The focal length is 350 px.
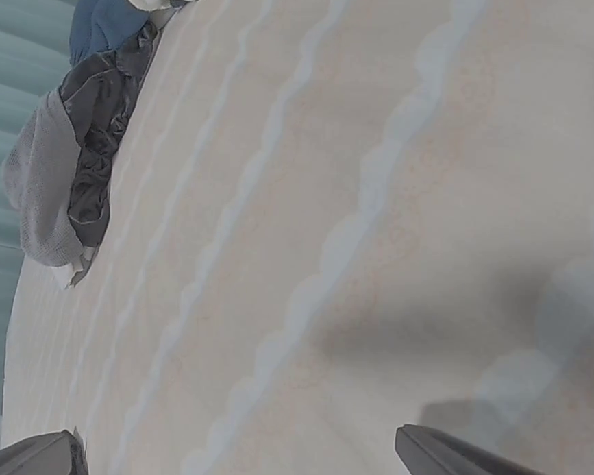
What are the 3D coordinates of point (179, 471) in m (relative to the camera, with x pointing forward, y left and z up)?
(0.175, 0.064, -0.138)

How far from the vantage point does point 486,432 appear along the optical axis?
0.293 feet

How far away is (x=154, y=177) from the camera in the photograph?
0.958 ft

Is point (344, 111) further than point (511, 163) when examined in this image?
Yes

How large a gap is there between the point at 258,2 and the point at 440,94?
176 millimetres

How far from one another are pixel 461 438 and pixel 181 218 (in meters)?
0.21

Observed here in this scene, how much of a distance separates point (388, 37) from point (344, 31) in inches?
1.16

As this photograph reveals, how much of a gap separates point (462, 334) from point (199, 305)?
0.14m

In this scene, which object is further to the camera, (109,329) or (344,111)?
(109,329)

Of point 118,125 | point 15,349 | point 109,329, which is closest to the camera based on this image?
point 109,329

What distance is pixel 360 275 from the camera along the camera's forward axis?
13.3cm

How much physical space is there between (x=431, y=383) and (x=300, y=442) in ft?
0.20

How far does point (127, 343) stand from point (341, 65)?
25.3cm

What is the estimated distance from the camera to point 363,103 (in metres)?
0.15

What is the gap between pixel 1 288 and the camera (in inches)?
59.22

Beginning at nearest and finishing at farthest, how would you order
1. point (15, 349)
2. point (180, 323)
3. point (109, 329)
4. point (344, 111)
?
point (344, 111), point (180, 323), point (109, 329), point (15, 349)

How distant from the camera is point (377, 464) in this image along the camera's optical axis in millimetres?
108

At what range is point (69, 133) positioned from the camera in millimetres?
360

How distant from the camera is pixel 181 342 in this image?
0.20 metres

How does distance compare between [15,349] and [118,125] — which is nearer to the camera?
[118,125]

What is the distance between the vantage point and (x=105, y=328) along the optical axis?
0.999 ft

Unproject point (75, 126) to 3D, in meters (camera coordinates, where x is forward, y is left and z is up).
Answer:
(0.365, 0.260, 0.139)

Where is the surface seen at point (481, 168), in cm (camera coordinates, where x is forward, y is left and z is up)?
(10.8, -5.8, 2.1)
